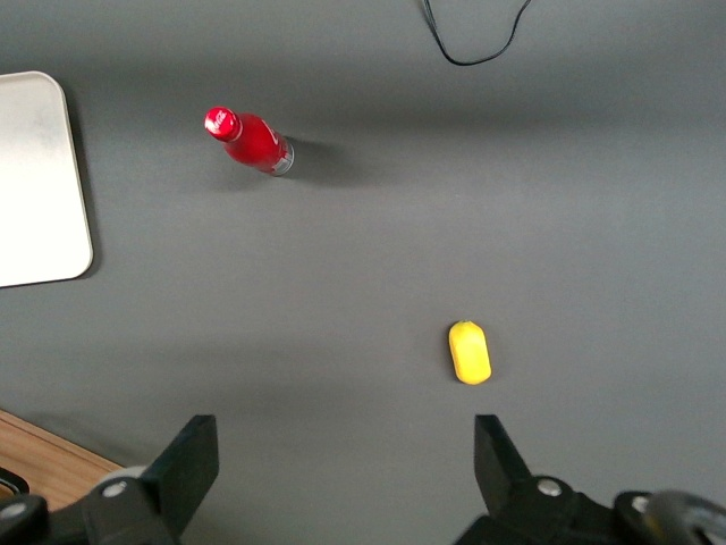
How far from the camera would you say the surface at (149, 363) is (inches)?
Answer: 23.9 inches
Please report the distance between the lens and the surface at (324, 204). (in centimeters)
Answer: 57.5 centimeters
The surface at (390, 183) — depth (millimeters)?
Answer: 572 millimeters
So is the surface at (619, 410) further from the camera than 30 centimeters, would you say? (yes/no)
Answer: yes
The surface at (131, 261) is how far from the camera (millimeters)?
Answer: 586 millimeters
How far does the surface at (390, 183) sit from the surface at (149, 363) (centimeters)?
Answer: 40.1 centimeters
